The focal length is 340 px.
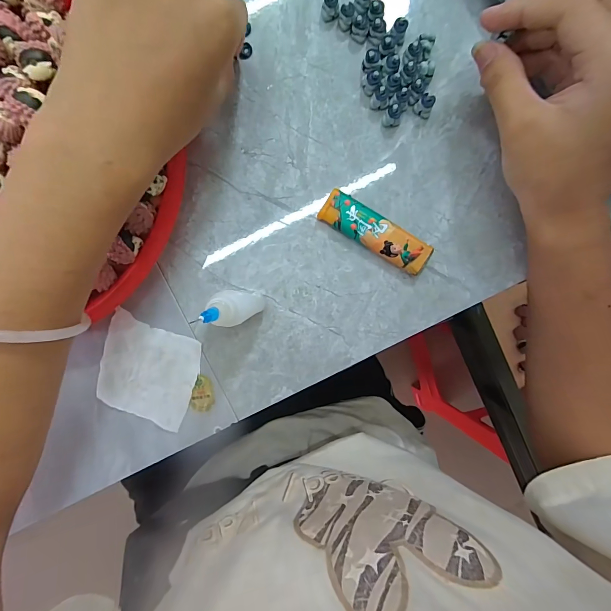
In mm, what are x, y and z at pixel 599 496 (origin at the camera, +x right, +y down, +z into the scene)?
(189, 122, 230)

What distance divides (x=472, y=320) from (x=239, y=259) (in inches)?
12.48

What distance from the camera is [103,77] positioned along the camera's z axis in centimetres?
13.7

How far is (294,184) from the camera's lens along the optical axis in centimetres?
23.2

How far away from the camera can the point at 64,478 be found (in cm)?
25.3

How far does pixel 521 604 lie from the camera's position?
169 mm

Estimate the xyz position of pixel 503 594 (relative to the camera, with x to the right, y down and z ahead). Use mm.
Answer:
(94, 138, 173)

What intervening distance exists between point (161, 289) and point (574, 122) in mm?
253

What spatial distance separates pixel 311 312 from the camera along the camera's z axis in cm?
24.0

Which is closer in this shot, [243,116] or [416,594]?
[416,594]

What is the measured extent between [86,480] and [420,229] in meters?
0.30

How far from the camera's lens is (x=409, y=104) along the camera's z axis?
0.735ft

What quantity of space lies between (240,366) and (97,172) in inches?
5.84

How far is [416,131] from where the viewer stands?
22.8 cm

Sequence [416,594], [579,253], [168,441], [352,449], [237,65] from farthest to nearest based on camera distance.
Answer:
1. [352,449]
2. [168,441]
3. [237,65]
4. [579,253]
5. [416,594]

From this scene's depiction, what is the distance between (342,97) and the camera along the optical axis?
0.743ft

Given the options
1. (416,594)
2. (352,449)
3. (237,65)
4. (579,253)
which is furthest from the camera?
(352,449)

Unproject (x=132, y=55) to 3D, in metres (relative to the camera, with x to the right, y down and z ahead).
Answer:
(-0.073, -0.105, 0.138)

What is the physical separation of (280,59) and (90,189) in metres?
0.16

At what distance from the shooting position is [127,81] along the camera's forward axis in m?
0.14

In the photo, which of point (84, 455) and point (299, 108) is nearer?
point (299, 108)

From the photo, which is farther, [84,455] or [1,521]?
[84,455]

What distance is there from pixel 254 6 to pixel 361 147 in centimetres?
11.9
